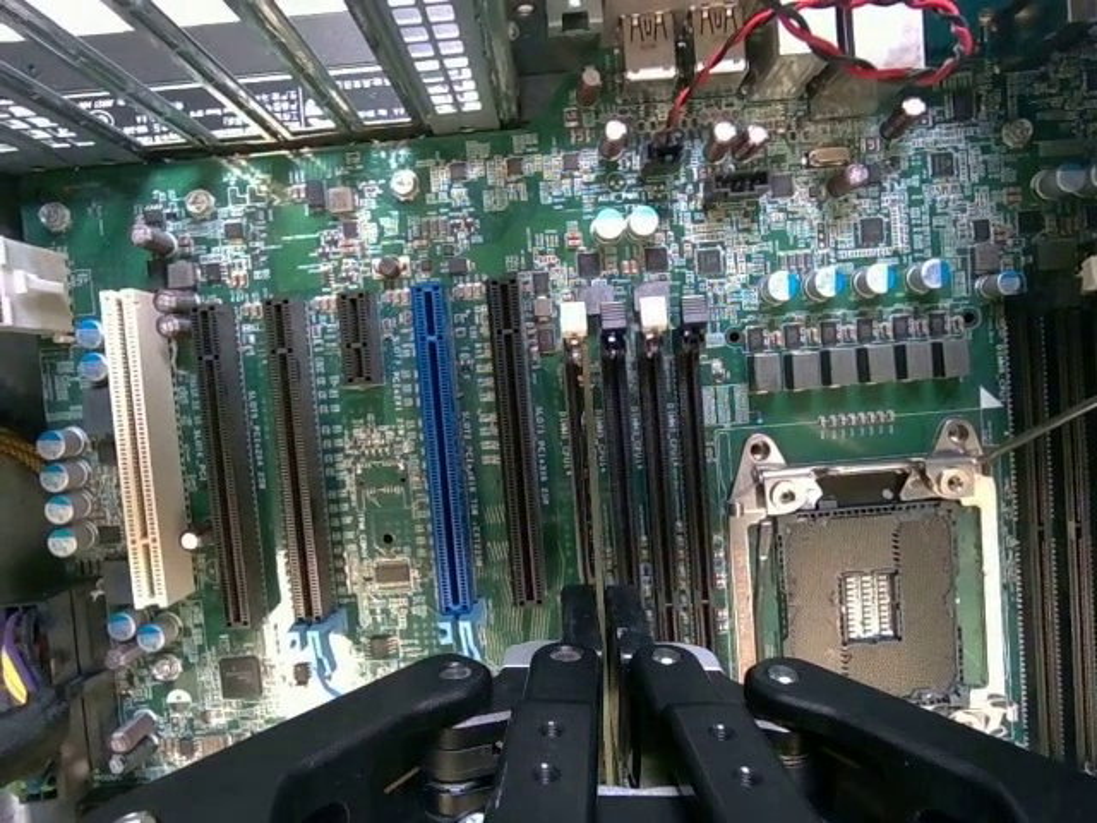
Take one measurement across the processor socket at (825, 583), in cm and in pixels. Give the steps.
True size ≈ 7.8 cm
Endpoints: (730, 589), (1001, 574)
Apparent size = √((1001 - 730)² + (589 - 574)²) = 271 px
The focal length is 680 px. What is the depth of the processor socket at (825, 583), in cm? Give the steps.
Depth = focal length · true size / apparent size = 680 · 7.8 / 271 = 19.6 cm
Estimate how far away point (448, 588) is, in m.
0.188
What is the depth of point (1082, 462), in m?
0.188
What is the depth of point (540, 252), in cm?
19.0
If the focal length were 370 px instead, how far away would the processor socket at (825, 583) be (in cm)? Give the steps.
Depth = focal length · true size / apparent size = 370 · 7.8 / 271 = 10.6 cm
